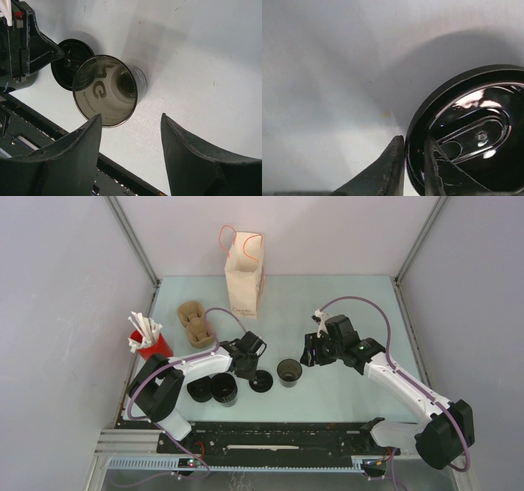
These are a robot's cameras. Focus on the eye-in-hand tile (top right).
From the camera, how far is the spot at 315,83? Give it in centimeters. around 14.8 cm
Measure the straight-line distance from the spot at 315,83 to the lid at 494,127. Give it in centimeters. around 9.9 cm
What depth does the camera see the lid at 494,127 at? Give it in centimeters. around 15.2 cm
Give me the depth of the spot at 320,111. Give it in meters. around 0.155 m
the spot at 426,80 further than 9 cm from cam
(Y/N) Y
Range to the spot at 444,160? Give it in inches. around 4.1 in
